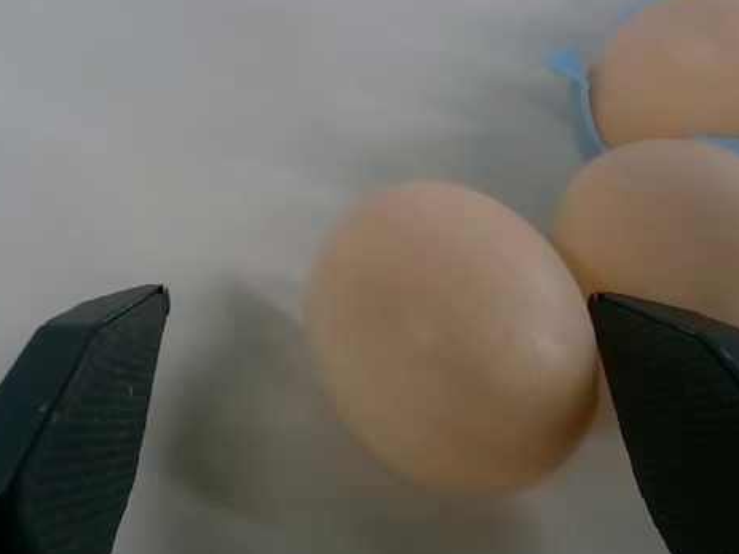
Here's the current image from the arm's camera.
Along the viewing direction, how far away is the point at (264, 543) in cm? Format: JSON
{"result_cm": 9}
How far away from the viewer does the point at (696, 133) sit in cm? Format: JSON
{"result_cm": 13}
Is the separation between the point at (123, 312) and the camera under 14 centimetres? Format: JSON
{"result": true}
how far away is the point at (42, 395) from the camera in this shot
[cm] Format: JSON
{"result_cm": 6}
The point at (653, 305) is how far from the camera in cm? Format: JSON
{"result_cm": 9}
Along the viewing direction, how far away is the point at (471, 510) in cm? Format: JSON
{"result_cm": 10}
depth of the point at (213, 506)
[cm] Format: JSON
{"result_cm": 9}
